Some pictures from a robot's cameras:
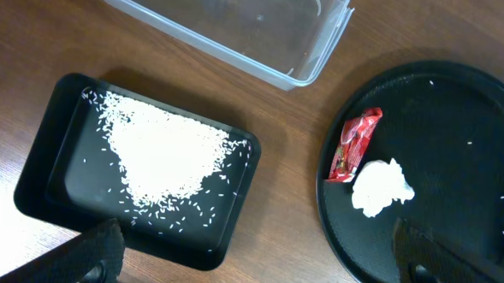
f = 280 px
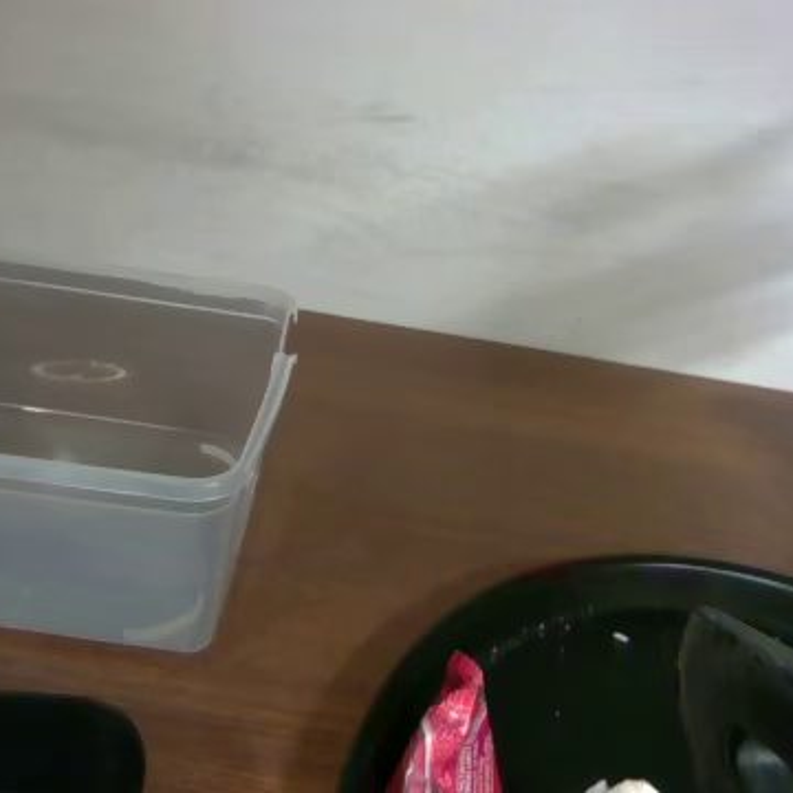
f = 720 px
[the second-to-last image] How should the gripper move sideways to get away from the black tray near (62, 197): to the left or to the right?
Right.

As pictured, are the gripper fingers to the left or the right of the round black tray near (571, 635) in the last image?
Left.

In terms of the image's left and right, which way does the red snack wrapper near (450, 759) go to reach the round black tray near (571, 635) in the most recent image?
Right.

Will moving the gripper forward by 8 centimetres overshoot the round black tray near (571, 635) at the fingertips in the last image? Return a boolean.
False

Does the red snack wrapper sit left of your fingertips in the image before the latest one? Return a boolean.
False

